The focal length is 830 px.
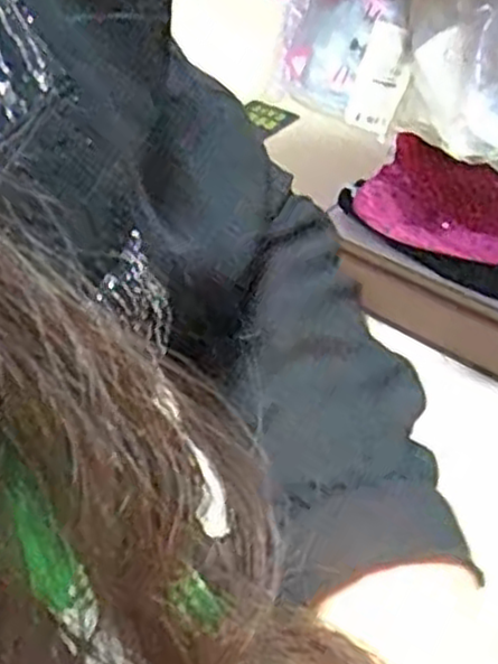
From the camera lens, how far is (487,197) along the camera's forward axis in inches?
44.75

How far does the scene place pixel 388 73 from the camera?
86.4 centimetres

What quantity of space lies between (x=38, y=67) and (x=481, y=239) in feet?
3.177

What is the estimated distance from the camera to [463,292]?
1.093 metres

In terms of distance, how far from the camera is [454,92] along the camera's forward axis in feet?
2.615

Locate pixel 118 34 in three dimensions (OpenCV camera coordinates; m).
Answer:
(-0.030, -0.068, 0.185)

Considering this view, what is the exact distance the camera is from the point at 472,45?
754mm

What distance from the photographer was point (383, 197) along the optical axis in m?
1.150

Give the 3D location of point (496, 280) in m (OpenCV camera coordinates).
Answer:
(0.318, -0.067, 1.058)

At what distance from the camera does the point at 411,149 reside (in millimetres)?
1210

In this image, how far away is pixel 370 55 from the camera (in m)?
0.858

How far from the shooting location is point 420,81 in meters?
0.859

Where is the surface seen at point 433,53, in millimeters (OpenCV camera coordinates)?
(187, -283, 820)

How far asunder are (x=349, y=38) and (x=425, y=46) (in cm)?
8.1

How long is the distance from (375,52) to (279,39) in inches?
4.45

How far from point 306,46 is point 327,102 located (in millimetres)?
64
